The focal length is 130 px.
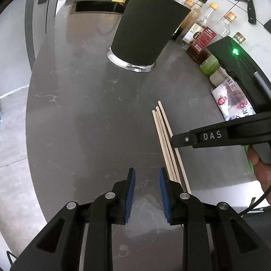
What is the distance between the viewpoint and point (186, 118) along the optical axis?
0.235 meters

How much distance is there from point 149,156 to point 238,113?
28.7cm

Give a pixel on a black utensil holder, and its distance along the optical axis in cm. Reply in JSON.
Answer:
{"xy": [143, 33], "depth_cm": 16.6}

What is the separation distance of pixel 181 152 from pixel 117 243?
0.165 metres

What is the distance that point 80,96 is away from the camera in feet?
0.586

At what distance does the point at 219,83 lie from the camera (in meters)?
0.319

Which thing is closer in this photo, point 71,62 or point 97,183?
point 97,183

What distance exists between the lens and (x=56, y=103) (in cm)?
16.1

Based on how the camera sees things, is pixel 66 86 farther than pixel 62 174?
Yes

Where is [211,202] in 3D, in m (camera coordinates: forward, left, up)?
(0.180, -0.135, -0.121)

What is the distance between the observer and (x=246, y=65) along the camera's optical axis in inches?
2.58

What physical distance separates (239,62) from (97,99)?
0.187 meters

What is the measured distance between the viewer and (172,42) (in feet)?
1.286

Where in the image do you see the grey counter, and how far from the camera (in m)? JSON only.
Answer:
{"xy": [85, 125], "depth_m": 0.165}

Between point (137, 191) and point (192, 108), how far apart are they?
20.5cm

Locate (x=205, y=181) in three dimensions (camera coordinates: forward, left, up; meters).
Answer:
(0.193, -0.124, -0.082)

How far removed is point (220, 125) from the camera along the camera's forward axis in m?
0.087

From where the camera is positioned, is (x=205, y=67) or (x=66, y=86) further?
(x=205, y=67)

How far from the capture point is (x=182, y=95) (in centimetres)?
25.9
